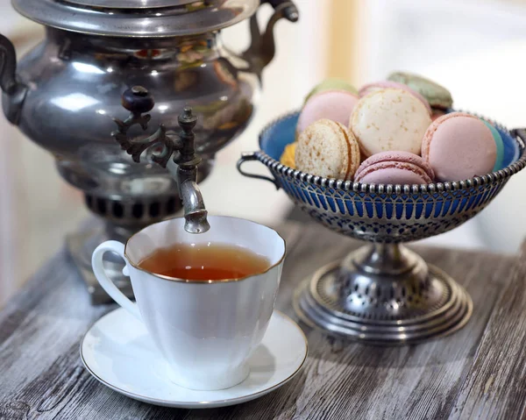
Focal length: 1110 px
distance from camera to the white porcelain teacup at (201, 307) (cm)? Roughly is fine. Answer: 61 cm.
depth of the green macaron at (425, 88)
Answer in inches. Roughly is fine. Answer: 30 in.
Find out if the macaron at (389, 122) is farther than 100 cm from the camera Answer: No.
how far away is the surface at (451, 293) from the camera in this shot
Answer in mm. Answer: 762 mm.
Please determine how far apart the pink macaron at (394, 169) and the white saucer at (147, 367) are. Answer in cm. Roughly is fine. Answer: 19 cm.
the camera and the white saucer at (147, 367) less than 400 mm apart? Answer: No.
